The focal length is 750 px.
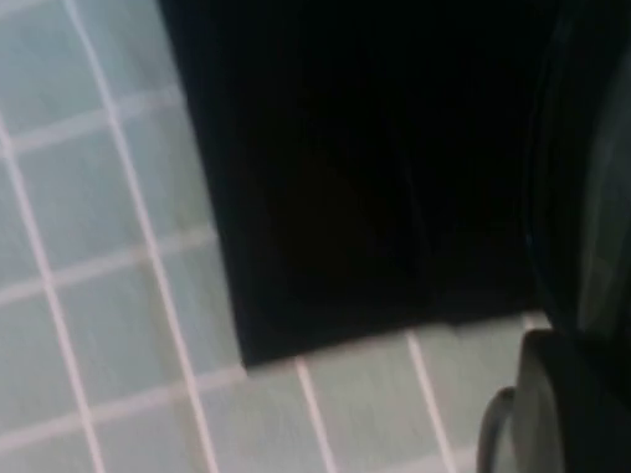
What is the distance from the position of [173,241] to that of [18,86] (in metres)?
0.084

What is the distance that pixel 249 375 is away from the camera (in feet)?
0.909

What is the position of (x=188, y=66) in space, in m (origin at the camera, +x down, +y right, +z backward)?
(-0.060, -0.045, -0.269)

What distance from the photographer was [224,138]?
10.40 inches

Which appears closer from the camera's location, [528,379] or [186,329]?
[528,379]

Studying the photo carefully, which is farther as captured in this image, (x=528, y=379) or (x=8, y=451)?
(x=8, y=451)

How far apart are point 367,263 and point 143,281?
8.5 centimetres

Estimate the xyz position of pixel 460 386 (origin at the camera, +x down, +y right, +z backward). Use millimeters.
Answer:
(55, 53, -275)

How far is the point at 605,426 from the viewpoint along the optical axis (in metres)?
0.080

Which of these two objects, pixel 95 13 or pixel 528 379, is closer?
pixel 528 379

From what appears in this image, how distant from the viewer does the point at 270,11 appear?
26.1 cm

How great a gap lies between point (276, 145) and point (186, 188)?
0.042 m

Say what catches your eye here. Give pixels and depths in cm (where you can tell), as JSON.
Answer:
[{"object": "lens", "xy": [617, 124]}, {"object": "dark case", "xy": [344, 149], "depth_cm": 25.9}]

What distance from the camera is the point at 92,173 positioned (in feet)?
0.930

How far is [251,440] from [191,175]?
3.96 inches

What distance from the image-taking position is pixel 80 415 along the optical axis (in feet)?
0.911

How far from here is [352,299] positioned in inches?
10.17

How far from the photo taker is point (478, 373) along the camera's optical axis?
27.5cm
